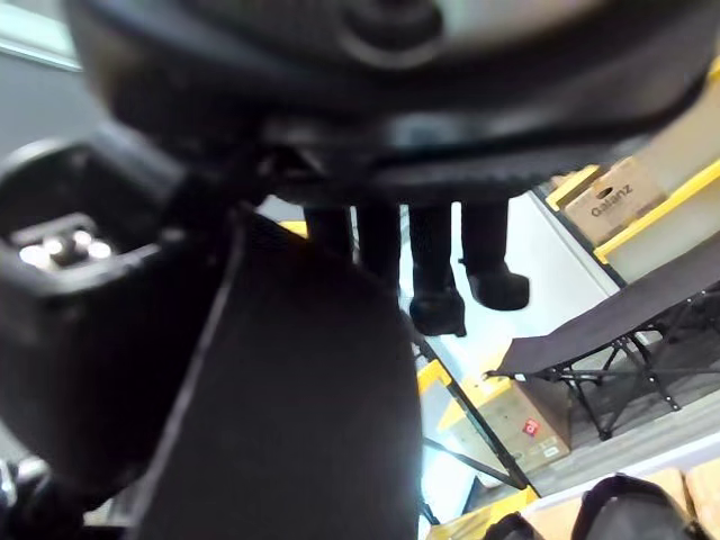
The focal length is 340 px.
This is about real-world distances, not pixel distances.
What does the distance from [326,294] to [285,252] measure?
0.042 feet

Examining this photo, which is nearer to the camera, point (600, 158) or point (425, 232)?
point (600, 158)

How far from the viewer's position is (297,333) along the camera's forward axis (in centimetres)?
6.9

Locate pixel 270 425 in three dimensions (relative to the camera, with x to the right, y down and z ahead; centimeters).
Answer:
(-1.7, 2.7, 6.1)

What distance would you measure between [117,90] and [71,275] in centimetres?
2.8

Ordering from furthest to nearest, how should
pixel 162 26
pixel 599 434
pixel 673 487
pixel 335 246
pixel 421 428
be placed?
pixel 599 434, pixel 673 487, pixel 335 246, pixel 421 428, pixel 162 26

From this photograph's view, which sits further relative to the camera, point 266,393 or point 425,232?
point 425,232

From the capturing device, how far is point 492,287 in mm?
133

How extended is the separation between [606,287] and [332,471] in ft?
9.143

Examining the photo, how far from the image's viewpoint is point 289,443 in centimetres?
6.2

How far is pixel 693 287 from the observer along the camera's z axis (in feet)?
4.368

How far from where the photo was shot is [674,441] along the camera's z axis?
125.3cm

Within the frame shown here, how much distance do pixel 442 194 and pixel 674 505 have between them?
1.658 ft

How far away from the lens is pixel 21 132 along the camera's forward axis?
3.598 feet

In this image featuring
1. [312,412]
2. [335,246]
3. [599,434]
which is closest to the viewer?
[312,412]

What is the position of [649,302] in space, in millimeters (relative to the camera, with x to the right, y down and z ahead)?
(1241, 112, 1502)

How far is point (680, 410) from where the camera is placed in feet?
4.527

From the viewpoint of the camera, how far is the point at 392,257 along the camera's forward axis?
124 mm

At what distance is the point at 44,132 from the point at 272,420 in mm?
1633

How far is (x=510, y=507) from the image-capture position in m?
1.188

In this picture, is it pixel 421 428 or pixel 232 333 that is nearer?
pixel 232 333

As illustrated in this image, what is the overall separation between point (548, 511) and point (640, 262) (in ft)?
6.926

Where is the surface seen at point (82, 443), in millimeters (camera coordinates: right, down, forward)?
(-42, 25, 50)
